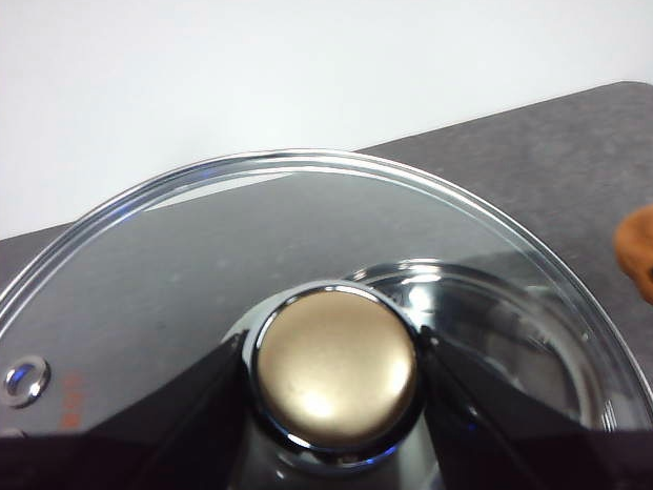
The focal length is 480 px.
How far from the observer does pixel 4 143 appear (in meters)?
0.679

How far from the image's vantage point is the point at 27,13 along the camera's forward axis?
1.990 feet

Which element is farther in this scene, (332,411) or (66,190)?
(66,190)

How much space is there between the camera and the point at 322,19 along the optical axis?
720 millimetres

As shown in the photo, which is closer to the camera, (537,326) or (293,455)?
(293,455)

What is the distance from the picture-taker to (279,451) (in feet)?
0.349

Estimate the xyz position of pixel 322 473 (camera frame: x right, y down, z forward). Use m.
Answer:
(-0.001, 0.052, 0.109)

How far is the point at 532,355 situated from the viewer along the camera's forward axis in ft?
0.635

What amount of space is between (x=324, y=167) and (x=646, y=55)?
1.051m

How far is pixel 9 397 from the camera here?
0.620 feet

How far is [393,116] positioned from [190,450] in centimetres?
82.6

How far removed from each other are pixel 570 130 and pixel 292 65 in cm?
53.1

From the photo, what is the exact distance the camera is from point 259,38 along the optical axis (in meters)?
0.710

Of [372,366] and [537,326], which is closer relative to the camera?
[372,366]

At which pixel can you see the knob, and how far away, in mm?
(334, 367), 108 mm

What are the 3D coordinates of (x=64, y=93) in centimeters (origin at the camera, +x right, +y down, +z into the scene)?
(-36.2, -21.1, 67.1)

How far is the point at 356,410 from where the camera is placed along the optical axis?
103 millimetres

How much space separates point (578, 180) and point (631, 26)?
39.4cm
